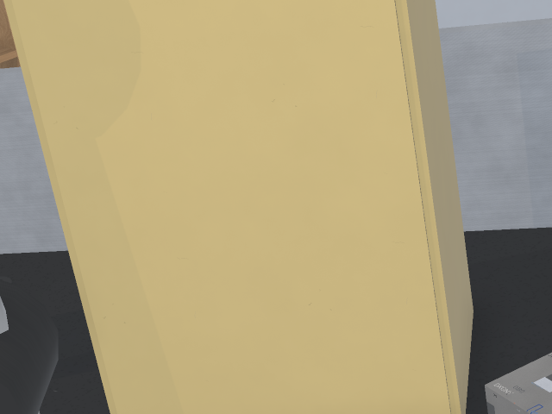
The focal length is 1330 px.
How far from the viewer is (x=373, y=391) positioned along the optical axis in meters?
0.98

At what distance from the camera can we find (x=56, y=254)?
140.7 centimetres

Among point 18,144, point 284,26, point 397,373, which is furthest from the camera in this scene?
point 18,144

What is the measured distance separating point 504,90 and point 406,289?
674 millimetres

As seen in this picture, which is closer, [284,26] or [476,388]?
[284,26]

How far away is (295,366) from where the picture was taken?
97.8 cm

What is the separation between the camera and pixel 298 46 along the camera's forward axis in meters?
0.87

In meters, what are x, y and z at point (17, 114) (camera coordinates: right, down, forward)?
(-0.336, -0.120, 1.723)

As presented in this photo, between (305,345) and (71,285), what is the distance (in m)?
0.43

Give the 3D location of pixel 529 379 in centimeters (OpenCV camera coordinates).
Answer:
(17.1, 11.7, 89.8)

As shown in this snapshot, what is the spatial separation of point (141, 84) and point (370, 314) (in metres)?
0.23

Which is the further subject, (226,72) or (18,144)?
(18,144)

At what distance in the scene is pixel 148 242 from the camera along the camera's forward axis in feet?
3.13

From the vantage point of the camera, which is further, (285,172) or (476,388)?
(476,388)

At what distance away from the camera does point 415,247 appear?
0.92 metres

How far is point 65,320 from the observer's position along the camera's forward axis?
4.141ft

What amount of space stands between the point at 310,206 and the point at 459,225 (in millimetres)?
206

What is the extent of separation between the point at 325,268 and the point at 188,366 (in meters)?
0.14

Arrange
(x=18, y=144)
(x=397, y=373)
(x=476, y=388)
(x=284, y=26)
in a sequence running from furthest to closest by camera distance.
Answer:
(x=18, y=144), (x=476, y=388), (x=397, y=373), (x=284, y=26)

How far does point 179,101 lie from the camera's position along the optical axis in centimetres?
90.3

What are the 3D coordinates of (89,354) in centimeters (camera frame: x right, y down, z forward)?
(-16.8, 13.2, 119.4)

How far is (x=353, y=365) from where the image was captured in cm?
96.9

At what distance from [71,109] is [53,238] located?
2.939ft
